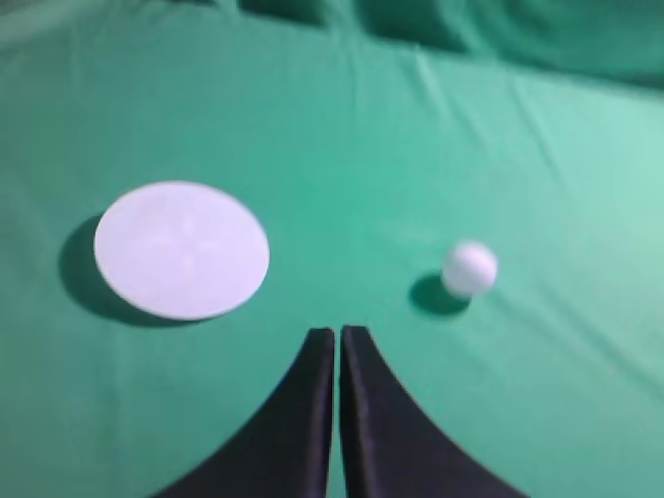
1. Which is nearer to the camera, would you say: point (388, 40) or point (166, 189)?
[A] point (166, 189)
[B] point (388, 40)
[A] point (166, 189)
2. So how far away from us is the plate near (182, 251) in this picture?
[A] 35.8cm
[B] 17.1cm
[A] 35.8cm
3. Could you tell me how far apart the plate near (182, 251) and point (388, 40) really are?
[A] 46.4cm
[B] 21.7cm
[A] 46.4cm
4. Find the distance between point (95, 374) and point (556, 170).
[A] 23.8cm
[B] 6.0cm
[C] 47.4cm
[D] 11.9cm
[C] 47.4cm
